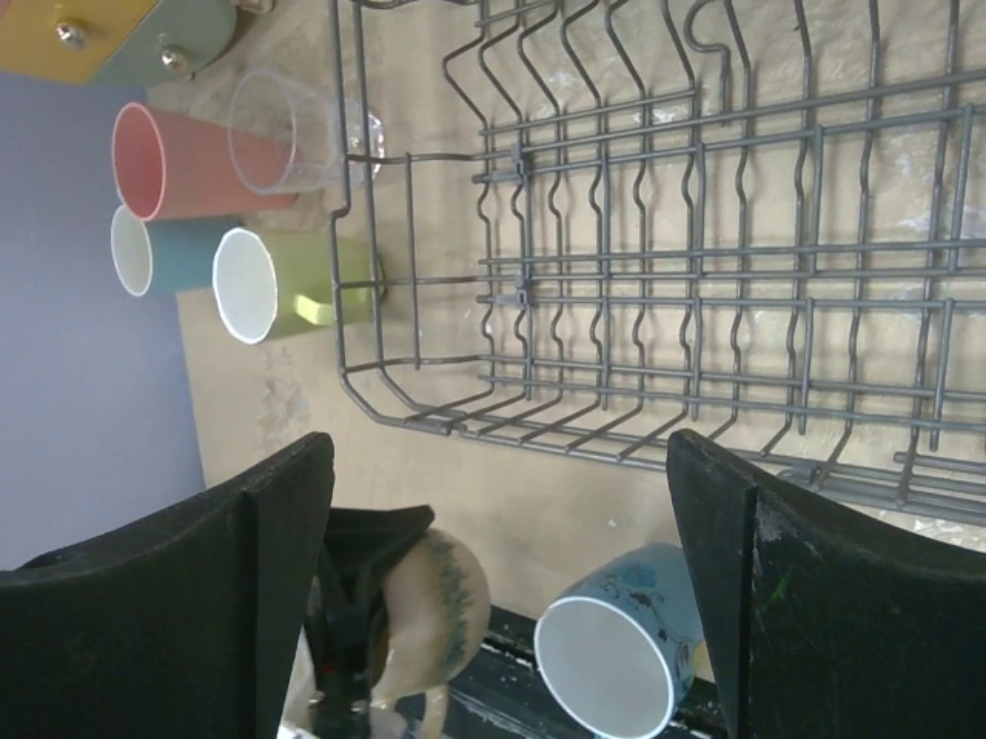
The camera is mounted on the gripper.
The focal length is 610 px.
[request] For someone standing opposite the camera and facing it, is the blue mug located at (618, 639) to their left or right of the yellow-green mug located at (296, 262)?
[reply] left
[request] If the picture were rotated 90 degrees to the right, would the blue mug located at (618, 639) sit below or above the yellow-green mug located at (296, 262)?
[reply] below
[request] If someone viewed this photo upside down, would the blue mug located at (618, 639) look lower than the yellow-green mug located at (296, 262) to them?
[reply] no
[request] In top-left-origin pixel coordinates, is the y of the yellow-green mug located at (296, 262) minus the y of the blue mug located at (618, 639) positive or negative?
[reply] negative
